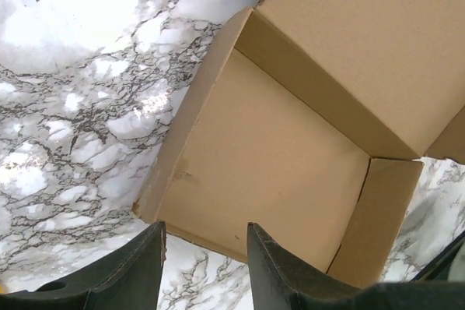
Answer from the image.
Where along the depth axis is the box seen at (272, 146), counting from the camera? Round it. About 13in
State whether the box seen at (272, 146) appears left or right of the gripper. Right
